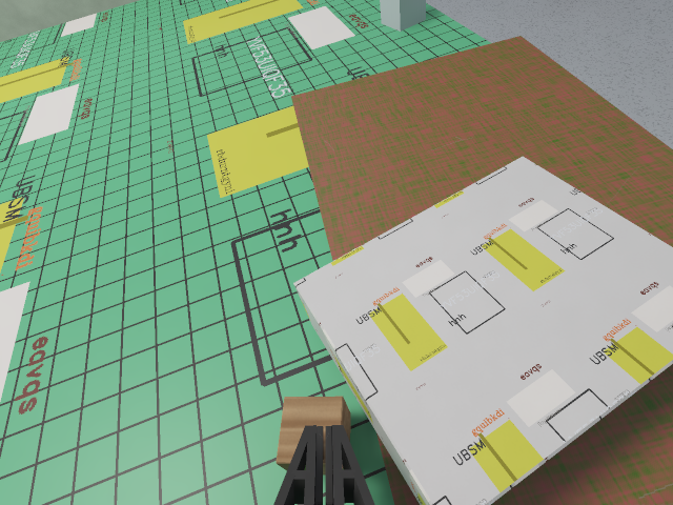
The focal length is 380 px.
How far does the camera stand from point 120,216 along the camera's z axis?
29.0 centimetres

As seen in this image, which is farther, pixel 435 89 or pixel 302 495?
pixel 435 89

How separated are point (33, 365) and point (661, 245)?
31.7 centimetres

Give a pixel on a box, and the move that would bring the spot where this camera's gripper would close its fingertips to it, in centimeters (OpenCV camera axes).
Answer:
(494,328), offset (6.3, -3.7, 0.2)

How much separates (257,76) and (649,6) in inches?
80.09

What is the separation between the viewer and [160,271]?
24.7cm

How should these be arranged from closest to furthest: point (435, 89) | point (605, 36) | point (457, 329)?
point (457, 329)
point (435, 89)
point (605, 36)

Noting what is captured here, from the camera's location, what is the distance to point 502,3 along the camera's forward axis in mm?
1857

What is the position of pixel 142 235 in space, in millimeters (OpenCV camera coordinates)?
(-138, -12, 273)

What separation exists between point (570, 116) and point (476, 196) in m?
0.152

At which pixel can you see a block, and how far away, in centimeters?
(308, 415), 15.2 centimeters

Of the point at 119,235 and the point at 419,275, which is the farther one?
the point at 119,235

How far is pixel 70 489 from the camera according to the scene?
6.79 inches

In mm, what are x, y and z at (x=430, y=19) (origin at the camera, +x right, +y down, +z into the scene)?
(102, -254, 416)

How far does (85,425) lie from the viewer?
0.190 m

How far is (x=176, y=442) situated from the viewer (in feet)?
0.584

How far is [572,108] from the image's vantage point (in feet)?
0.917

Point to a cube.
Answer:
(402, 13)

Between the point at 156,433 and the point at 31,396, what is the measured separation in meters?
0.083

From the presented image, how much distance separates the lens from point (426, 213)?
184 mm
